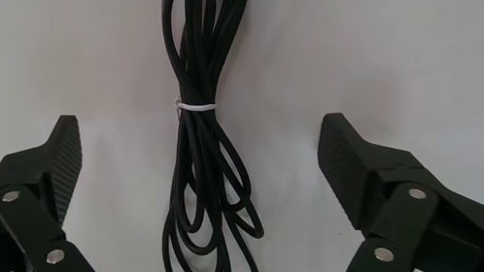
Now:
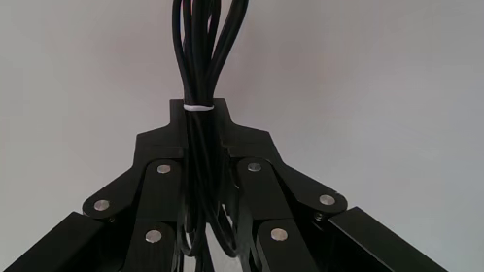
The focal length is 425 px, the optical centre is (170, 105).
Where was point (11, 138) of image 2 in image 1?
out of view
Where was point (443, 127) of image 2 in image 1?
[371, 71]
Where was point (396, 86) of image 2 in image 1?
[313, 24]
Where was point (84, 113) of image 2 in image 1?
out of view
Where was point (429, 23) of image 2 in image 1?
out of view
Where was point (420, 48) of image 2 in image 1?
out of view
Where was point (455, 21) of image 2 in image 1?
out of view
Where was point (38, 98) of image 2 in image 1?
out of view
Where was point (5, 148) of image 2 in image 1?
out of view
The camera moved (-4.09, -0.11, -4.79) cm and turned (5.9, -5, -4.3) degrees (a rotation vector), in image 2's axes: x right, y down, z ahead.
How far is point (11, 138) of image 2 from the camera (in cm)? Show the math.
Match in image 1: out of view, so can't triangulate
Depth ≈ 29.7 cm
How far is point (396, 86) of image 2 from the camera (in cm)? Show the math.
Match in image 1: (313, 24)
Lens distortion: small
With the camera's turn undone = (313, 24) rotated by (-5.9, 5, 4.3) degrees = (358, 79)
Parallax in x = 358 - 396 = -38 px
Pixels from centre = 358 - 170 = 188 px
Depth = (focal length · move right - pixels from centre · move ahead) / parallax = (425 · (-4.09) - 188 · (-4.79)) / (-38) = (-1738.25 - (-900.52)) / (-38) = -837.73 / (-38) = 22.0 cm
